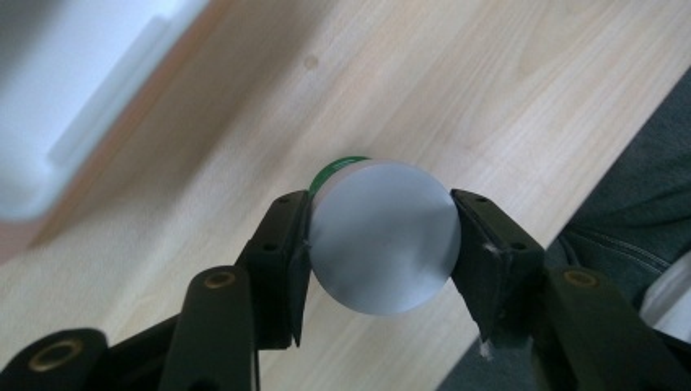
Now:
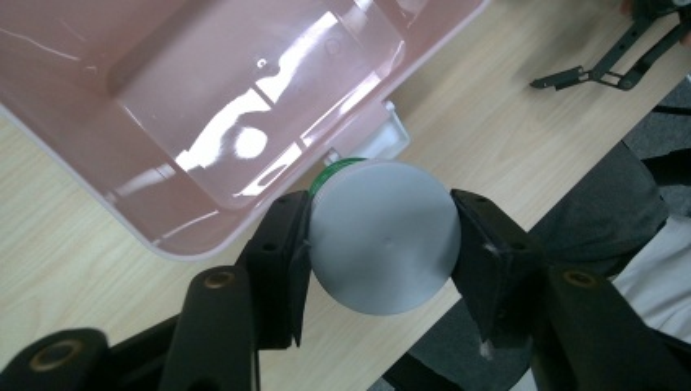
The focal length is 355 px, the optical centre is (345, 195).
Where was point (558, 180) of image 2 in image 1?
[629, 98]
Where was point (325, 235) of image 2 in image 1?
moved
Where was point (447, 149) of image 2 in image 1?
[418, 67]
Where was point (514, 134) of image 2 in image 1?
[541, 22]
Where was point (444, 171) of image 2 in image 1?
[419, 113]
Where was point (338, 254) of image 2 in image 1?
moved
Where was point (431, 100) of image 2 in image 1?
out of view
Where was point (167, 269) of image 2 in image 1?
out of view
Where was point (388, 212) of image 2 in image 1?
moved
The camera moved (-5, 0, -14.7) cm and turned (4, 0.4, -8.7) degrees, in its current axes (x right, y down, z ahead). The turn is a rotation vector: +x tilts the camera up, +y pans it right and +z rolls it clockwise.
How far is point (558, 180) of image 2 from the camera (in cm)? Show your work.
In image 1: (629, 98)
Lens distortion: small
With the camera's turn undone = (629, 98) rotated by (-4, -0.4, 8.7) degrees = (631, 167)
Shift in x = 631 - 558 = 73 px
Pixels from centre = 631 - 345 = 286 px
Depth = (focal length * move right - pixels from centre * move ahead) / shift = (355 * (-5) - 286 * (-14.7)) / 73 = (-1775 - (-4204.2)) / 73 = 2429.2 / 73 = 33.3 cm
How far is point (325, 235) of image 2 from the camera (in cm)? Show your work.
In image 1: it moved, so can't triangulate
Depth by eye ≈ 9.1 cm
